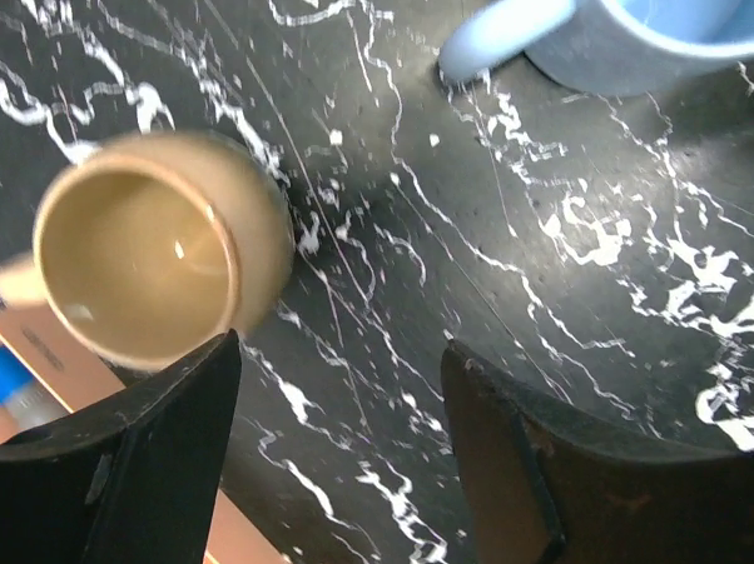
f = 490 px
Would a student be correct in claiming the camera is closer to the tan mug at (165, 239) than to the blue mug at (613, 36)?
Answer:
no
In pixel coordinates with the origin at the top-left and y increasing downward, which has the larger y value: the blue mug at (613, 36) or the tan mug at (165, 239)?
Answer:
the tan mug
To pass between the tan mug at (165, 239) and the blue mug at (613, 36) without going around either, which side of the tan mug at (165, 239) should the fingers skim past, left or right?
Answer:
right
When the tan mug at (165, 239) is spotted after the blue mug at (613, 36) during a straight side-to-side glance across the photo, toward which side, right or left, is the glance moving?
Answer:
left
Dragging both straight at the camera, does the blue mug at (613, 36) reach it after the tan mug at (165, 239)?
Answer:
no
